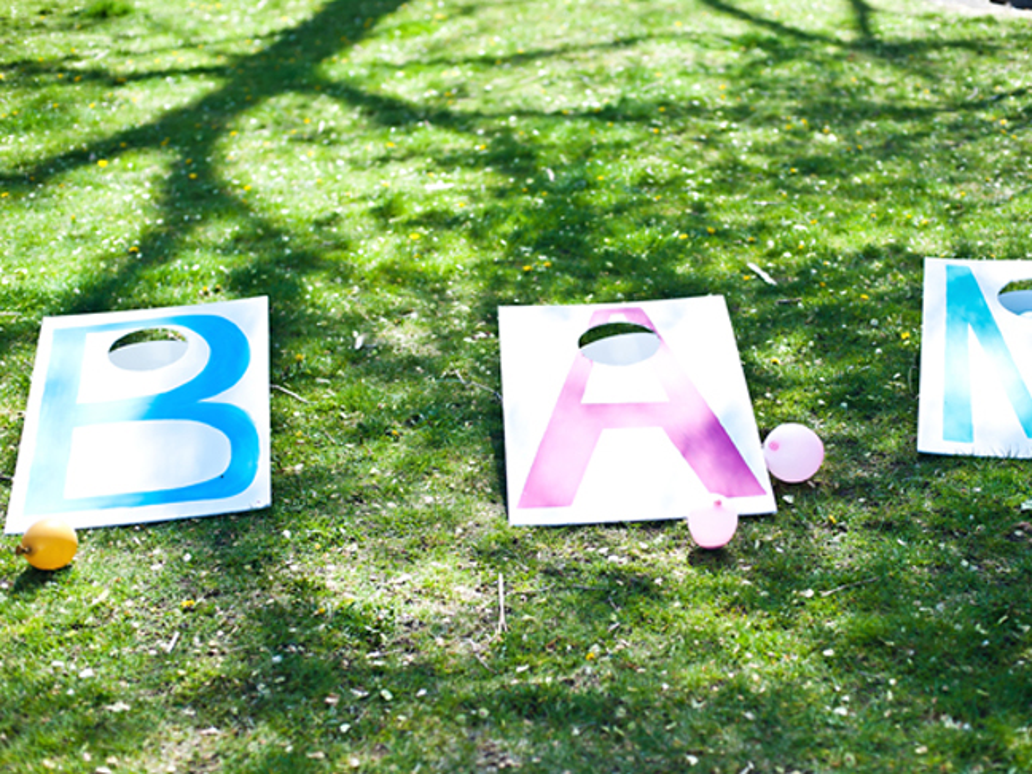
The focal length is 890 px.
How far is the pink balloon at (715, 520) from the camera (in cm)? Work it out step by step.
Edges: (691, 537), (736, 512)
Physical size ~ 20.5 cm
Apparent size = sqrt((736 - 691)**2 + (537 - 512)**2) = 51 px
Distance from the camera = focal length * physical size / apparent size = 890 * 20.5 / 51 = 357.7 cm
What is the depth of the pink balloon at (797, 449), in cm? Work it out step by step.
Edges: (763, 451), (824, 451)
Physical size ~ 26.5 cm
Apparent size = 824 - 763 = 61 px
Distance from the camera = focal length * physical size / apparent size = 890 * 26.5 / 61 = 386.6 cm
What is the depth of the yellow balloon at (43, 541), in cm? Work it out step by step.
Edges: (17, 548), (77, 548)
Physical size ~ 23.8 cm
Apparent size = 77 - 17 = 60 px
Distance from the camera = focal length * physical size / apparent size = 890 * 23.8 / 60 = 353.0 cm
